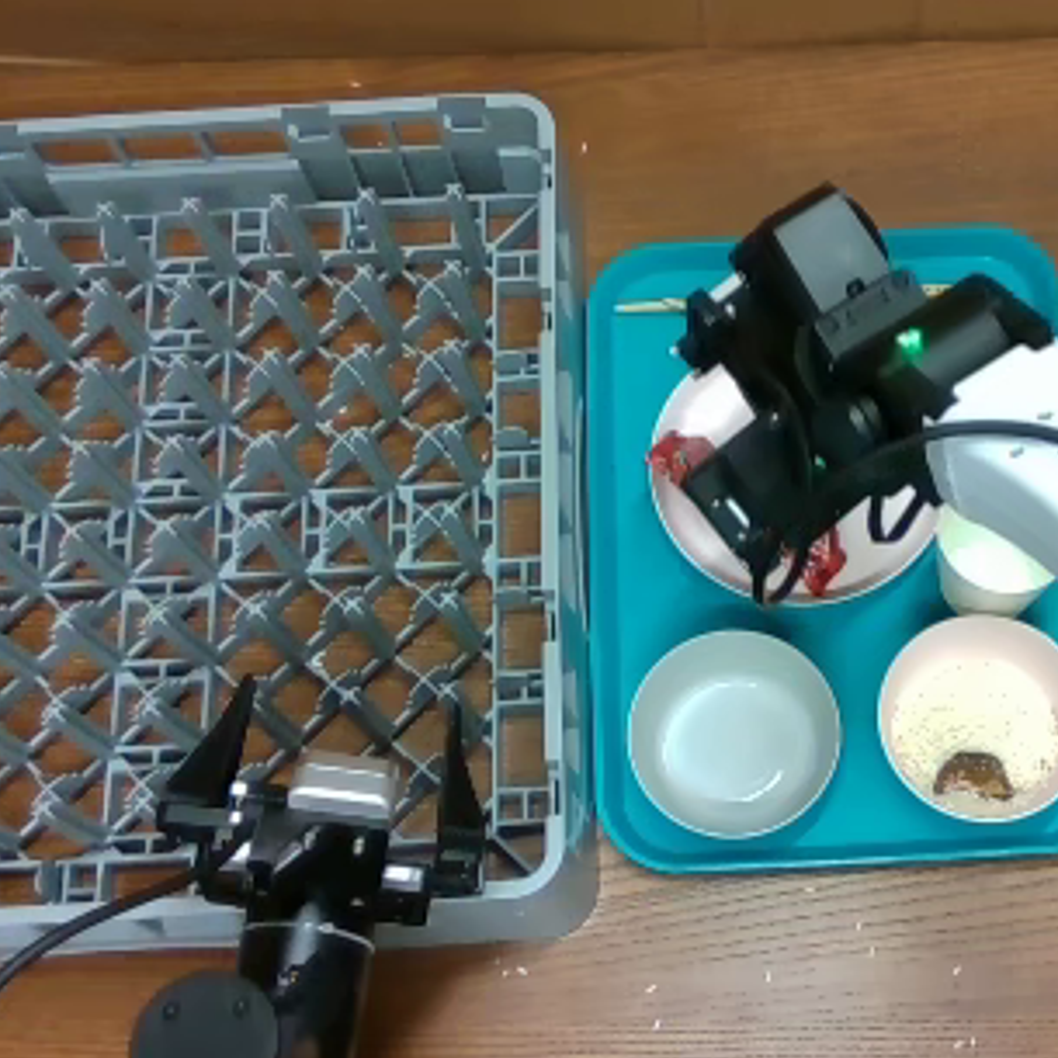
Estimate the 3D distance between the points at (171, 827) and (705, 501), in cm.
29.5
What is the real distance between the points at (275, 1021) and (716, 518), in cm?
32.7
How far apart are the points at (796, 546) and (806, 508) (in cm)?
2.0
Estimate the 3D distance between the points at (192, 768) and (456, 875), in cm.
12.8
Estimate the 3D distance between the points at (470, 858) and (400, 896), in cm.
4.2
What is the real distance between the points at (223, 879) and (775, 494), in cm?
31.4
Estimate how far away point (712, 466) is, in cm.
80.2
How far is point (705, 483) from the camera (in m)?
0.800
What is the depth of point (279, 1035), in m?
0.599
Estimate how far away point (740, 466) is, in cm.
78.5
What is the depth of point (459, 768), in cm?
73.9
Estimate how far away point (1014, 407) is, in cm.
58.9
